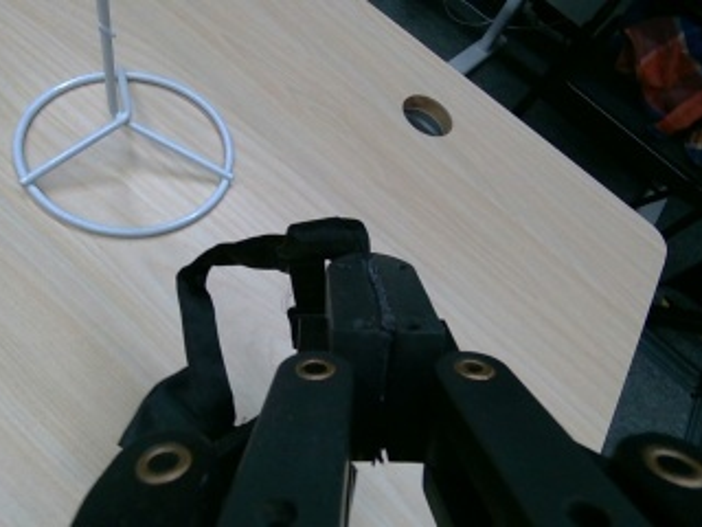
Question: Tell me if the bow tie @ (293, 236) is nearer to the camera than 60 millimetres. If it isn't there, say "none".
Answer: none

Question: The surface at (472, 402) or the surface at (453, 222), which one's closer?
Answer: The surface at (472, 402).

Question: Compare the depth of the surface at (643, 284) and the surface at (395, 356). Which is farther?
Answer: The more distant is the surface at (643, 284).

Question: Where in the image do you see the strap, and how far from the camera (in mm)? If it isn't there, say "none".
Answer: (316, 242), 127 millimetres

